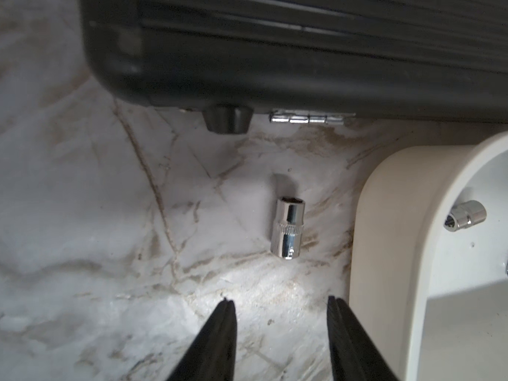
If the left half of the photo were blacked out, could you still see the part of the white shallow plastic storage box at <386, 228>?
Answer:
Yes.
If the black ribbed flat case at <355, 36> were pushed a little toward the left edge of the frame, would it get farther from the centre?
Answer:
No.
